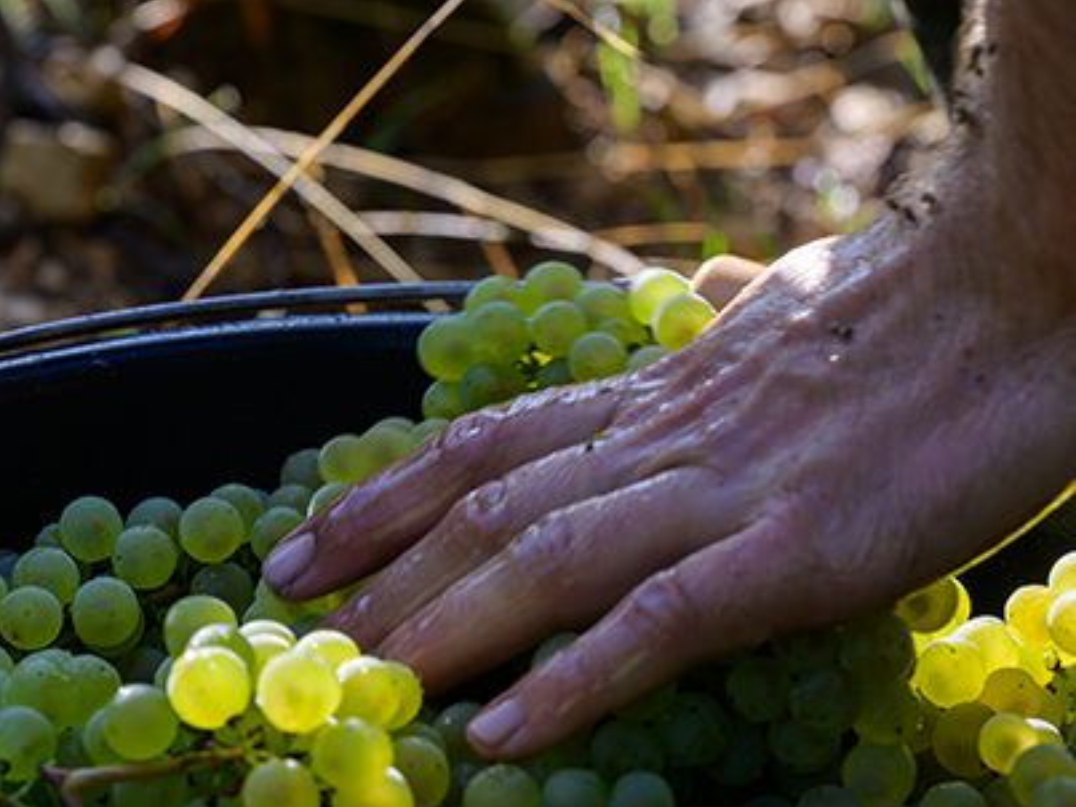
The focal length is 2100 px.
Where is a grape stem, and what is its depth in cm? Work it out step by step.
Location: (132, 770)
Edge pixels: (44, 778), (244, 752)
Apparent size = √((244 − 44)² + (778 − 752)²) = 202 px
Actual size ≈ 4.1 cm
Distance from the camera = focal length × actual size ÷ apparent size = 2100 × 4.1 ÷ 202 = 42.6 cm
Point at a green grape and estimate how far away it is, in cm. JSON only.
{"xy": [281, 797], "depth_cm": 41.3}
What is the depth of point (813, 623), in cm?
47.1
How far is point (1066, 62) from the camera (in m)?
0.536
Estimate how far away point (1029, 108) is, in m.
0.540
